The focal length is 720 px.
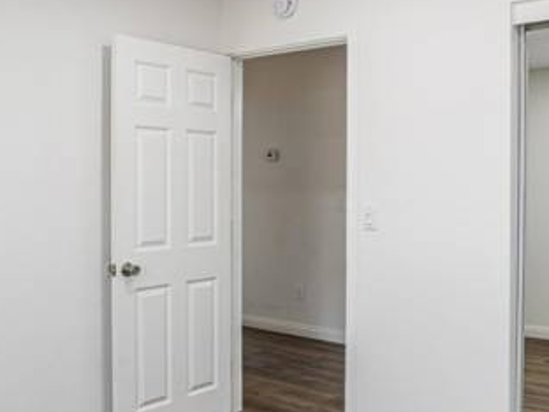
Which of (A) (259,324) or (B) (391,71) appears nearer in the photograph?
(B) (391,71)

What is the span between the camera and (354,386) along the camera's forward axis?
11.9ft

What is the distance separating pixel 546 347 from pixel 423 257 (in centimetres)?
72

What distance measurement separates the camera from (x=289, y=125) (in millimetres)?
6481

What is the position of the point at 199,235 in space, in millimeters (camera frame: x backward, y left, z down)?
(-3968, 410, 161)

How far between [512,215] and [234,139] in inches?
67.7

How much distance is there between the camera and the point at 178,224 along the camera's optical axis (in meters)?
3.85

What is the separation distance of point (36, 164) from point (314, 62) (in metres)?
3.46

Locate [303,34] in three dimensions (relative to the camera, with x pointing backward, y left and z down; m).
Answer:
(-3.85, -0.15, -0.91)

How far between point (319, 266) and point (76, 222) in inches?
122

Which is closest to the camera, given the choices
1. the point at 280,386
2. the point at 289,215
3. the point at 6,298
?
the point at 6,298

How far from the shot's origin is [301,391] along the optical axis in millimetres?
4736

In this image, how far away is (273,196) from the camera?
6.62 meters

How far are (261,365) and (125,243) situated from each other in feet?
7.20

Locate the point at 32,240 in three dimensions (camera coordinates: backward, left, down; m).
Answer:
(-3.33, 1.12, 0.16)

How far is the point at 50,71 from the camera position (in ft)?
11.2

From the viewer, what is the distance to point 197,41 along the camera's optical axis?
4.12m

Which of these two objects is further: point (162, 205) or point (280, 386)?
point (280, 386)

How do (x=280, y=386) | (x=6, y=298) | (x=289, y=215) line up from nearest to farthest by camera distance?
1. (x=6, y=298)
2. (x=280, y=386)
3. (x=289, y=215)

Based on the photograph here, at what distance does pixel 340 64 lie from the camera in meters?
6.15

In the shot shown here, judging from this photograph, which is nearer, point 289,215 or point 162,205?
point 162,205

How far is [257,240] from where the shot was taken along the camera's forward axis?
6757 millimetres

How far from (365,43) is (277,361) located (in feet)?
9.21
